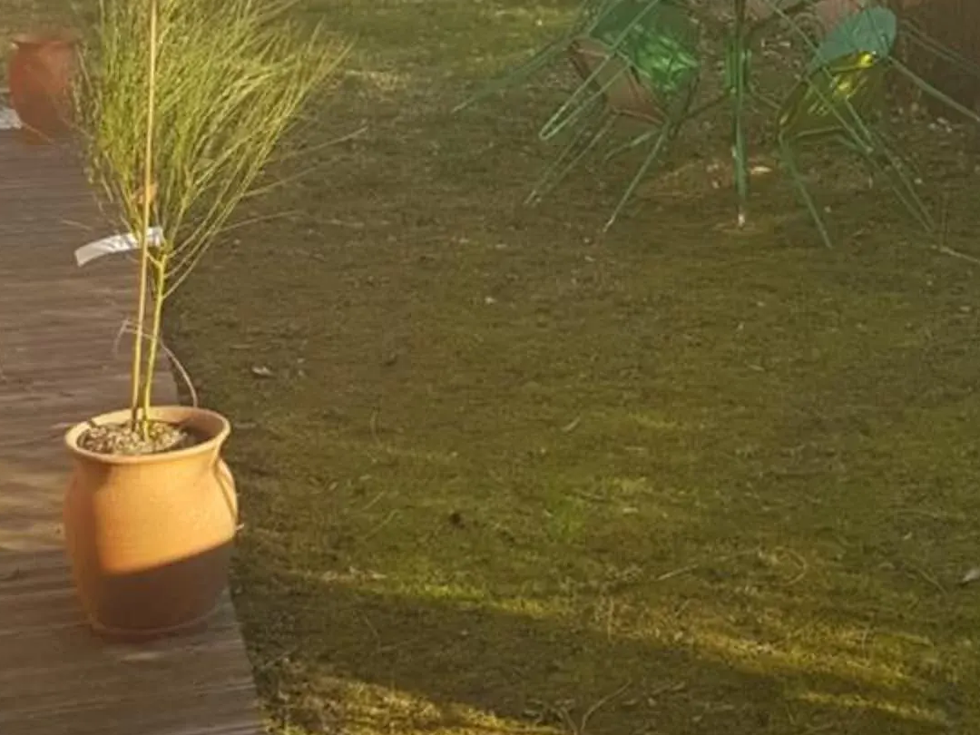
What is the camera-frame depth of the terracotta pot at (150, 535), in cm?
289.1
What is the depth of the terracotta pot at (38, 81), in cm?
629.7
